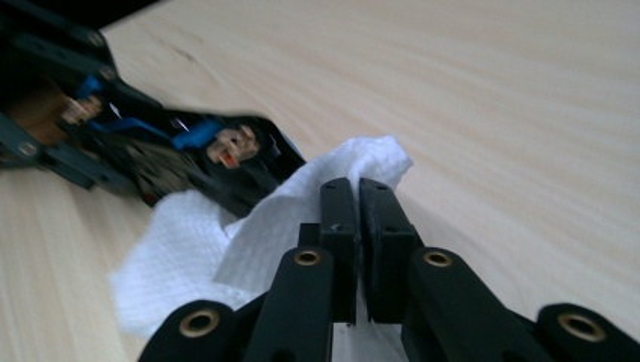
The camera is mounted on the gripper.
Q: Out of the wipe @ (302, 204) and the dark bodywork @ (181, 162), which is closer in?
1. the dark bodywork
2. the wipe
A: 2.
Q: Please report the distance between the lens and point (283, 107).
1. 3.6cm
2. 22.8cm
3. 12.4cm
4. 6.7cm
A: 2.
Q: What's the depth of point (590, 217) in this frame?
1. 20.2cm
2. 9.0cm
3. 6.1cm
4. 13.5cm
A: 4.
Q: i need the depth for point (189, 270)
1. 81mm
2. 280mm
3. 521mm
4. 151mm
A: 4.
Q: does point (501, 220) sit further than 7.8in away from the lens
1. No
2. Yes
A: 1.
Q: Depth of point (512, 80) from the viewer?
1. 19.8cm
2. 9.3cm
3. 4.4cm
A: 1.
